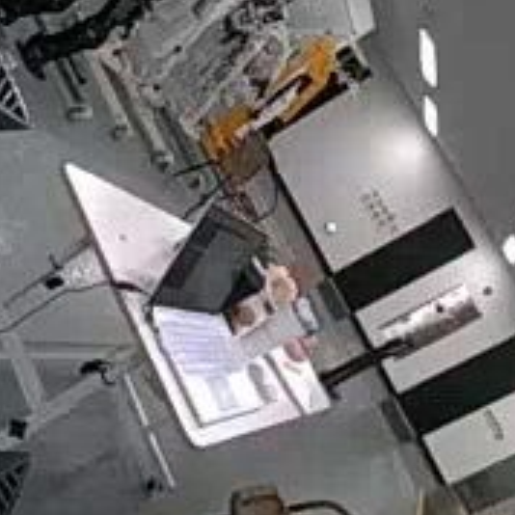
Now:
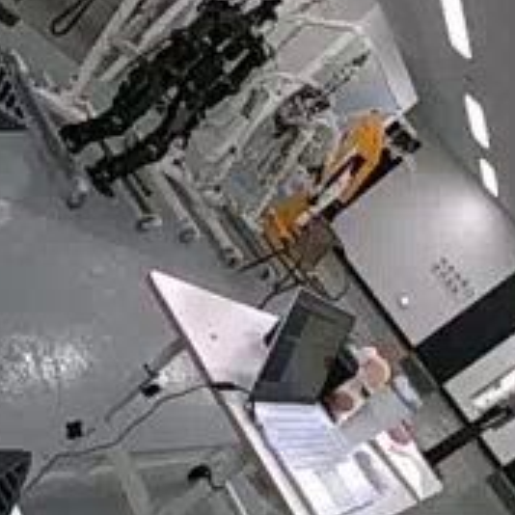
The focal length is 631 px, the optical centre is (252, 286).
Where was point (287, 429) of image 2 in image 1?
[184, 335]
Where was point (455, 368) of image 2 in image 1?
[369, 298]
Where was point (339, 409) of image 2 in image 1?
[241, 322]
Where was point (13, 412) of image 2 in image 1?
out of view
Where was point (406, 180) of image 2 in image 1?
[349, 108]
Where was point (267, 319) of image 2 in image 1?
[182, 227]
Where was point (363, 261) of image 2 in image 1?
[295, 183]
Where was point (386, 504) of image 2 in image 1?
[270, 414]
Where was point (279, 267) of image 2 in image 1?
[210, 178]
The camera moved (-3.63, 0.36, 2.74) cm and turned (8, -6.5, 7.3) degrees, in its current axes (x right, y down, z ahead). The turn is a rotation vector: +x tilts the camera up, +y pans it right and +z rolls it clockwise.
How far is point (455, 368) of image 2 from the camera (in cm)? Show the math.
Match in image 1: (369, 298)
Lens distortion: small
With the camera's turn undone = (369, 298) rotated by (-8, 6.5, -7.3) degrees = (453, 368)
Shift in x = 453 - 455 = -2 px, too small to triangulate
Depth: about 780.1 cm
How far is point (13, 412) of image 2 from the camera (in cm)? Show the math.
Match in image 1: out of view, so can't triangulate
Depth: about 175.2 cm
